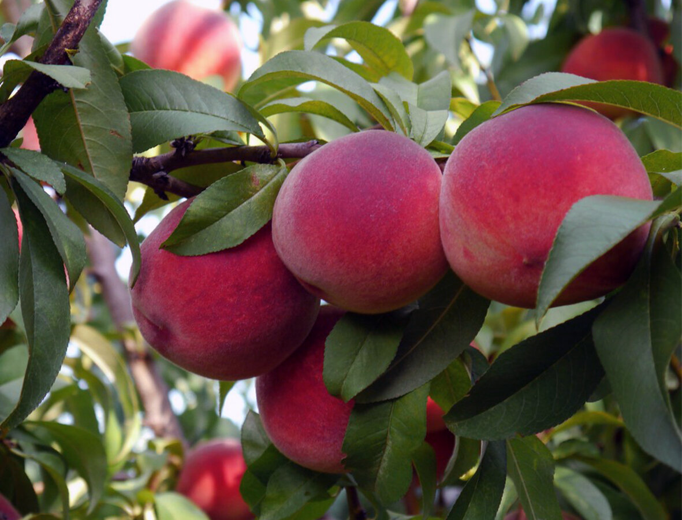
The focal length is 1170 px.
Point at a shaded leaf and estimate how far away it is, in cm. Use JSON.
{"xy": [532, 384], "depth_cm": 41.4}
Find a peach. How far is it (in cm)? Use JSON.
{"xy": [535, 200], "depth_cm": 37.4}
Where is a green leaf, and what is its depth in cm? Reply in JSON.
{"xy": [89, 121], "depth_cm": 43.7}
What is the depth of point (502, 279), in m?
0.385
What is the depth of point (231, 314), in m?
0.435
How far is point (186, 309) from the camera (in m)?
0.436
